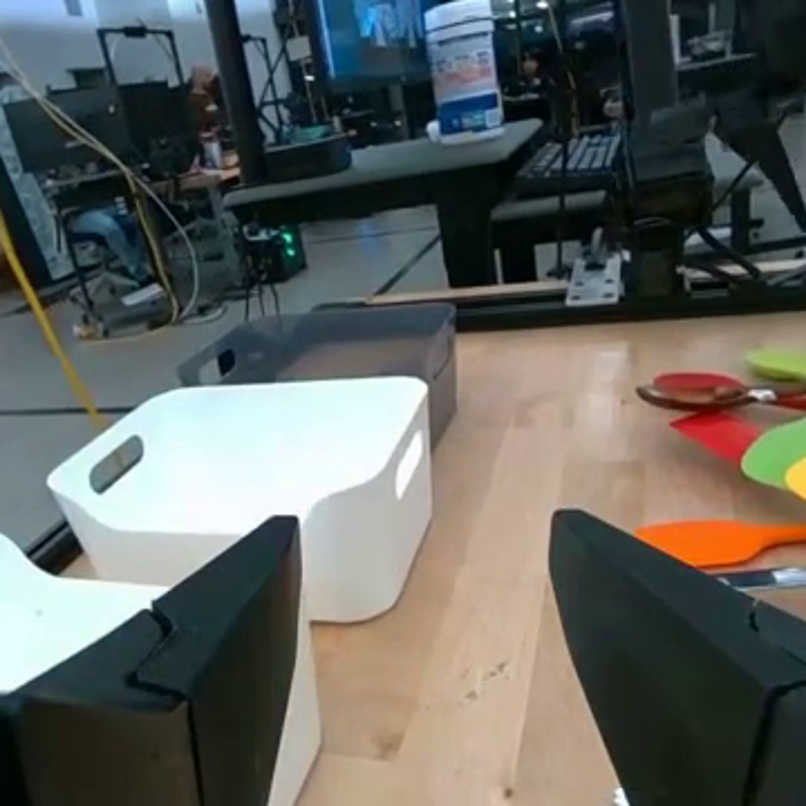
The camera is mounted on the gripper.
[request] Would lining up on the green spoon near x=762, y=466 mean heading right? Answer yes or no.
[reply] yes
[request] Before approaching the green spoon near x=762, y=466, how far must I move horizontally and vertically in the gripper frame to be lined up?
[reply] The sideways and vertical offset from the gripper's axis to the green spoon near x=762, y=466 is 20.1 centimeters to the right and 9.9 centimeters down.
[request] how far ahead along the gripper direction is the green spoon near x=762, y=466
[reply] The forward offset of the green spoon near x=762, y=466 from the gripper's fingertips along the tool axis is 24.6 centimeters.
